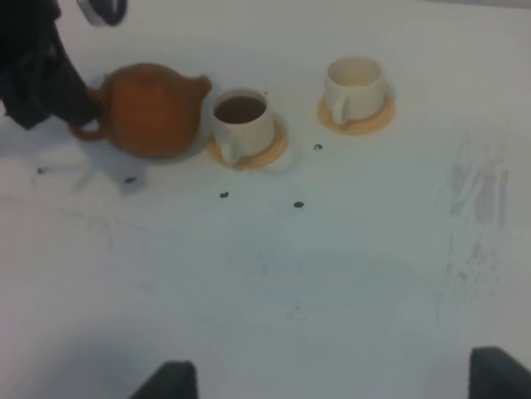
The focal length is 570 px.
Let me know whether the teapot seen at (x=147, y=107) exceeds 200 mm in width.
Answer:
nope
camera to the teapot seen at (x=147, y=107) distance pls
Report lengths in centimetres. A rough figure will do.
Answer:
47 cm
